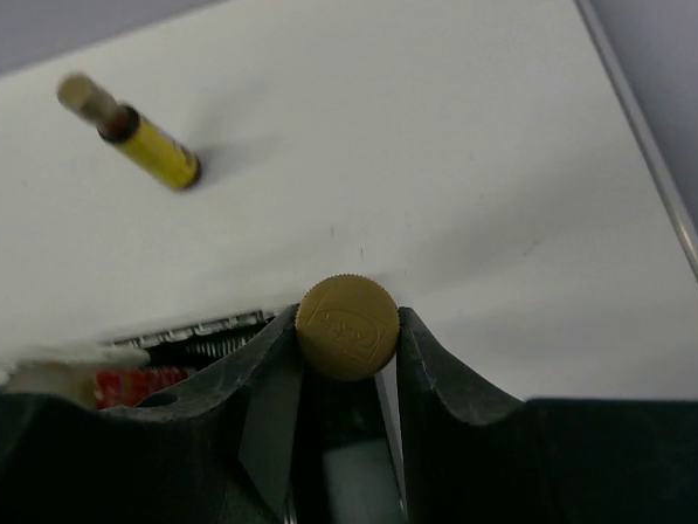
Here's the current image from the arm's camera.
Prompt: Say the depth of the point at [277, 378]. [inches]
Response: I'd say 4.2 inches.

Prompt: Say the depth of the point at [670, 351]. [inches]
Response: I'd say 14.3 inches.

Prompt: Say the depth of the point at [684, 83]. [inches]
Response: I'd say 14.9 inches.

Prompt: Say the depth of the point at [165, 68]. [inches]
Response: I'd say 19.7 inches.

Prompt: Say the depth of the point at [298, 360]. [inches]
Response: I'd say 5.3 inches.

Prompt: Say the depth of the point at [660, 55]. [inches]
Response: I'd say 15.7 inches.

